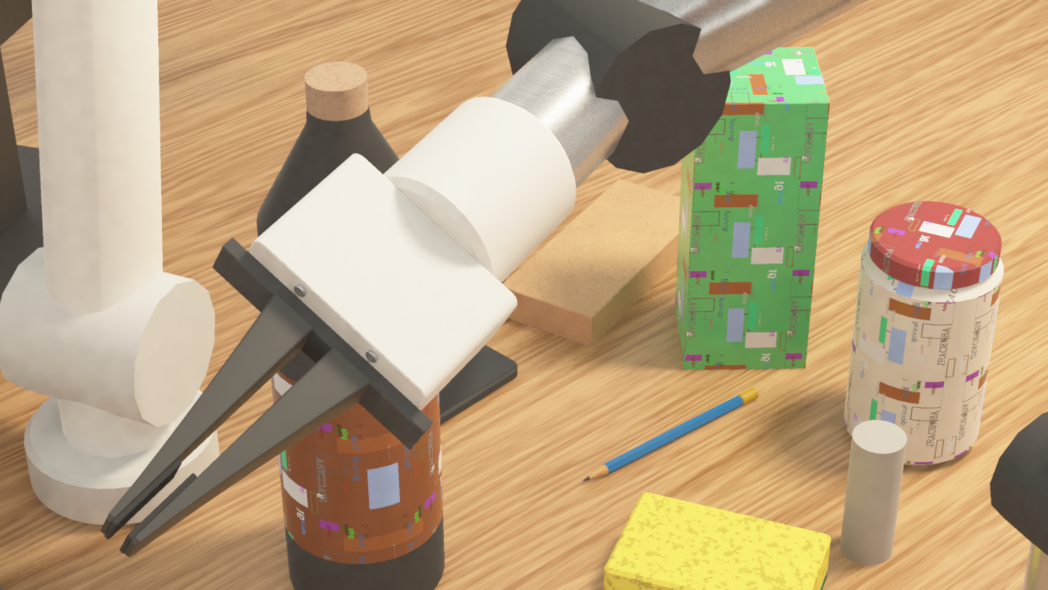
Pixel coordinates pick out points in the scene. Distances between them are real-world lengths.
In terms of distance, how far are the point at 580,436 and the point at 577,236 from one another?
0.191 meters

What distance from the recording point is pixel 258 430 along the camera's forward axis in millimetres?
679

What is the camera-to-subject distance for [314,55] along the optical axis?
1.654 meters

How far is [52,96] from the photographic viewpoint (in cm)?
106.6

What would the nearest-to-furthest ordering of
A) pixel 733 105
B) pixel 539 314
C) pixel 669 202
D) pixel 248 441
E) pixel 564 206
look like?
pixel 248 441 < pixel 564 206 < pixel 733 105 < pixel 539 314 < pixel 669 202

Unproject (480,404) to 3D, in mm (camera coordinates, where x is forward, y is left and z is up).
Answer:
(1264, 27, -69)

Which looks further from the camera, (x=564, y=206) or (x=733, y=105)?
(x=733, y=105)

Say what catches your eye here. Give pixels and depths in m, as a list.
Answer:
- cylinder (873,492): 1.109 m
- box (754,219): 1.229 m

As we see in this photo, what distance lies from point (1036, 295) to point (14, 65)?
831 millimetres

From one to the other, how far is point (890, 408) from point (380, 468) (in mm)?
323

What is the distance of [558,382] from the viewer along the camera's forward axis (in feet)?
4.206

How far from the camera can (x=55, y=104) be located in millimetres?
1067

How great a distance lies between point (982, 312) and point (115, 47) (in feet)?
1.655

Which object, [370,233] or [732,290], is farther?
[732,290]

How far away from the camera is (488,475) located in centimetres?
120.6

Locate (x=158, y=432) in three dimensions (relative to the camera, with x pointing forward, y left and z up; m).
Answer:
(1.172, 0.212, -0.080)

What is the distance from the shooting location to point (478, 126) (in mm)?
748

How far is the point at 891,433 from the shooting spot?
3.633ft
